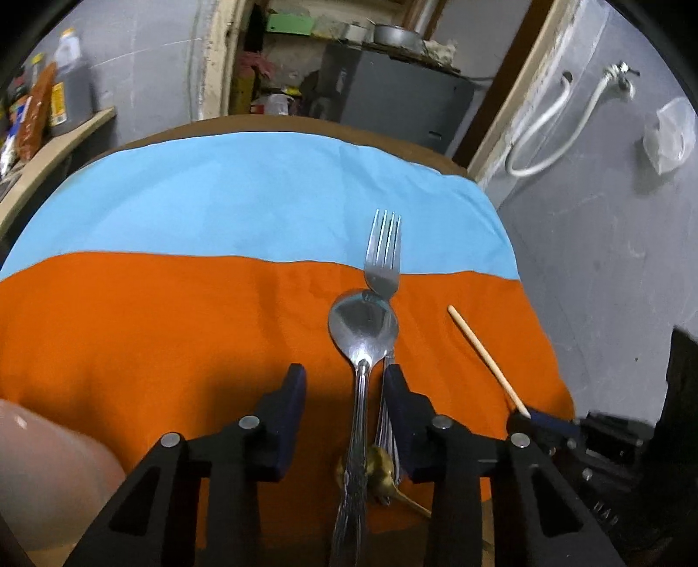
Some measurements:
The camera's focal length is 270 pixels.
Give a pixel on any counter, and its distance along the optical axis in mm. (x=130, y=331), 105mm
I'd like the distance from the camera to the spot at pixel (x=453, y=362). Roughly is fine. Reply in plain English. I'd say 156mm.
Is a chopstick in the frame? yes
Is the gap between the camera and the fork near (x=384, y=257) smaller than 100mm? no
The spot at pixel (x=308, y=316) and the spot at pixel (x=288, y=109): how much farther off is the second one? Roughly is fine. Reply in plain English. 1011mm, approximately.
